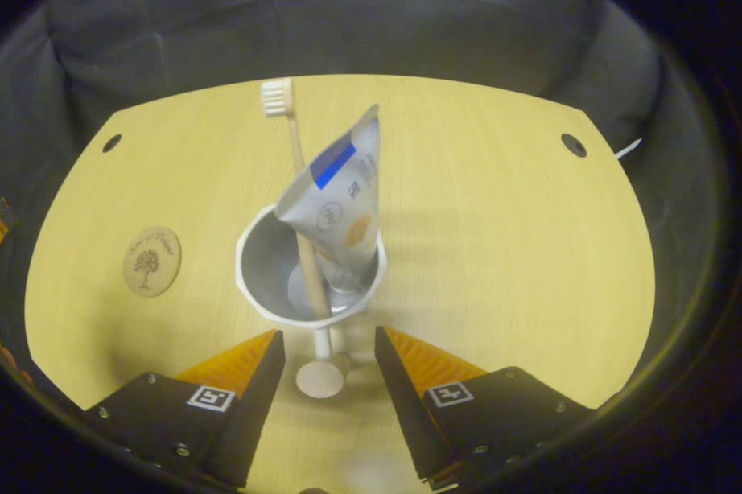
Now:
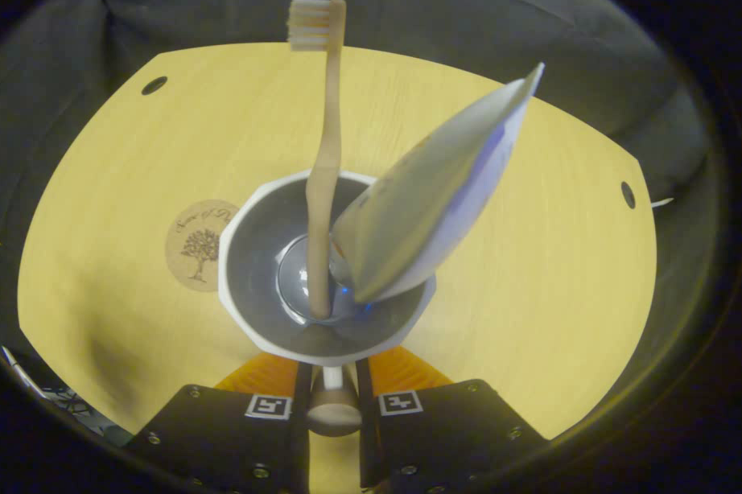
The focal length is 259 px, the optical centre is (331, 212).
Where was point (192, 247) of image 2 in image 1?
[140, 264]
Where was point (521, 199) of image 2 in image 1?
[422, 175]
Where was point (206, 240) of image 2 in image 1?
[149, 257]
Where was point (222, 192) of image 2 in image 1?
[160, 219]
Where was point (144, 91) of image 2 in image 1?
[104, 149]
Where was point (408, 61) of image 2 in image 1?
[311, 80]
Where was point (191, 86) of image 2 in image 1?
[140, 139]
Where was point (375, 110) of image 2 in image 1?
[275, 130]
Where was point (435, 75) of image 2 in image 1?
[335, 86]
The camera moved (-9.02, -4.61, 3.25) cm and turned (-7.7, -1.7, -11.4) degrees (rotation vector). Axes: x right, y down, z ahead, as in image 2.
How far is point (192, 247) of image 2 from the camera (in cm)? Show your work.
In image 1: (140, 264)
Lens distortion: too large to triangulate
Depth by eye ≈ 21.6 cm
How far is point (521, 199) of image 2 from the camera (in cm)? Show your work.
In image 1: (422, 175)
Lens distortion: too large to triangulate
Depth by eye ≈ 23.2 cm
